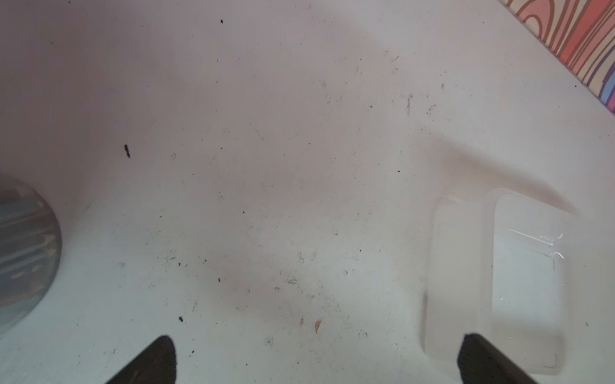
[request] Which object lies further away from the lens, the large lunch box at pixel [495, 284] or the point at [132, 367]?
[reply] The large lunch box at pixel [495, 284]
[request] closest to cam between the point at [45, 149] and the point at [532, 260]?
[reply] The point at [45, 149]
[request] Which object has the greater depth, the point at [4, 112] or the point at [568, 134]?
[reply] The point at [568, 134]
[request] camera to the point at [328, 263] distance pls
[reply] About 0.220 m
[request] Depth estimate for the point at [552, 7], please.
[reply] About 0.367 m
